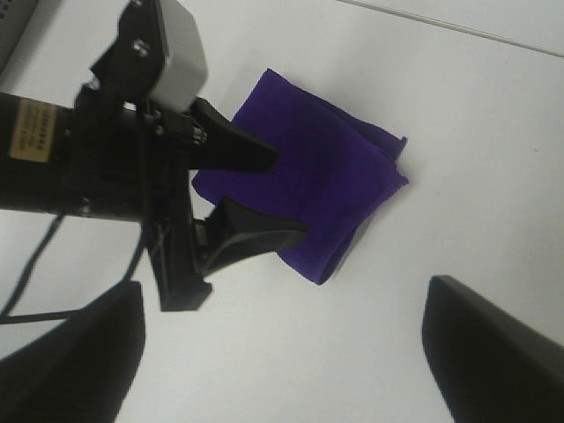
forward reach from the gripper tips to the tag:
108 millimetres.
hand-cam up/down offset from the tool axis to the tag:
Up by 25 millimetres.
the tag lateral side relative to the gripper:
Left.
